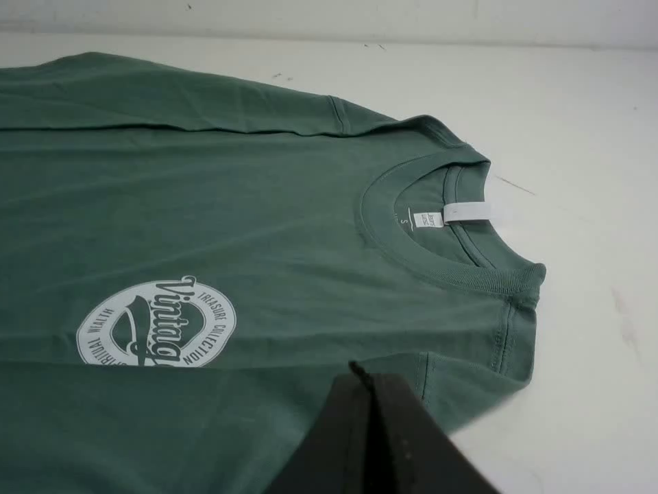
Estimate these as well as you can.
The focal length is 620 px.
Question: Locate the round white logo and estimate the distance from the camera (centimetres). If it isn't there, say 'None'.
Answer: (155, 322), 33 cm

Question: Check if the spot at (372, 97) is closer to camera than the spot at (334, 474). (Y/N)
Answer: N

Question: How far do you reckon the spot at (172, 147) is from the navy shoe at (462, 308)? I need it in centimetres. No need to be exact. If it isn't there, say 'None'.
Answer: None

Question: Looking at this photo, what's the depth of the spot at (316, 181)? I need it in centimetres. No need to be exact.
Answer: 46 cm

